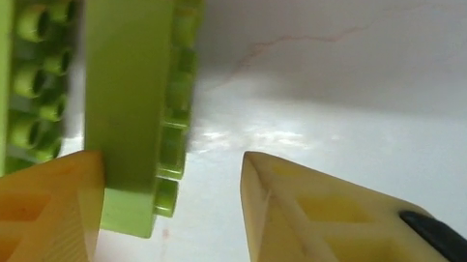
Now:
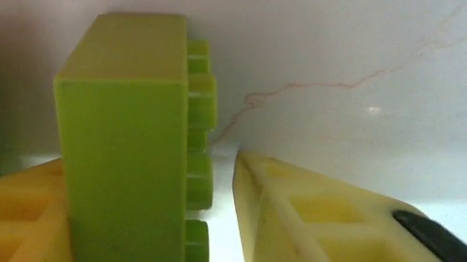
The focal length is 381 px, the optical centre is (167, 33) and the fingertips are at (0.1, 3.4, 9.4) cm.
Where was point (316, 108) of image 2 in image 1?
[306, 57]
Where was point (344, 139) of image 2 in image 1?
[329, 83]
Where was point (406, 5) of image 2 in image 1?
out of view
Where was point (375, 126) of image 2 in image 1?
[355, 70]
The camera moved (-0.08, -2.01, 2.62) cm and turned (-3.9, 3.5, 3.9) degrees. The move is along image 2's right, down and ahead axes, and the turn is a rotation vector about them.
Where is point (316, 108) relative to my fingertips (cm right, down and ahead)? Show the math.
Same point in image 1: (306, 57)
Lens distortion: small
With the camera's turn undone = (306, 57) rotated by (3.9, -3.5, -3.9) degrees = (280, 22)
Disparity in y = 22 − 108 = -86 px
Pixels from centre = 22 − 33 = -11 px
Depth = (focal length × move down − pixels from centre × move ahead) / disparity = (381 × (-2.01) − (-11) × 2.62) / (-86) = (-765.81 − (-28.82)) / (-86) = -736.99 / (-86) = 8.6 cm
Right of the camera = (x − centre x) × depth / focal length = (316 − 167) × 8.6 / 381 = 3.4 cm
Down from the camera = (y − centre y) × depth / focal length = (108 − 33) × 8.6 / 381 = 1.7 cm
Offset = (right, down, depth) − fingertips = (3.4, 1.7, 8.6) − (0.1, 3.4, 9.4) = (3.3, -1.7, -0.8) cm
Would the fingertips close on that exact spot? no
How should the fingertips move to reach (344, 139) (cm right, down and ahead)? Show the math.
Same point in image 1: (329, 83)
Lens distortion: small
With the camera's turn undone = (329, 83) rotated by (3.9, -3.5, -3.9) degrees = (303, 46)
Disparity in y = 46 − 139 = -93 px
Pixels from centre = 46 − 33 = 13 px
Depth = (focal length × move down − pixels from centre × move ahead) / disparity = (381 × (-2.01) − 13 × 2.62) / (-93) = (-765.81 − 34.06) / (-93) = -799.87 / (-93) = 8.6 cm
Right of the camera = (x − centre x) × depth / focal length = (344 − 167) × 8.6 / 381 = 4.0 cm
Down from the camera = (y − centre y) × depth / focal length = (139 − 33) × 8.6 / 381 = 2.4 cm
Offset = (right, down, depth) − fingertips = (4.0, 2.4, 8.6) − (0.1, 3.4, 9.4) = (3.9, -1.0, -0.8) cm
Would the fingertips close on that exact spot? maybe
